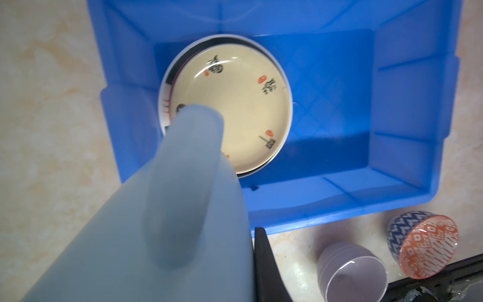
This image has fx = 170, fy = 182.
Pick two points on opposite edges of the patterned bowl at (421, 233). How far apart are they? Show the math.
Real span ≈ 11.9 cm
Edge pixels: (421, 211), (425, 278)
Apparent span = √((425 − 421)² + (278 − 211)²) = 67 px
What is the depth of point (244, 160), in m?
0.239
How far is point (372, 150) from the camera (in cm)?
30.2
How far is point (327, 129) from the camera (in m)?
0.289
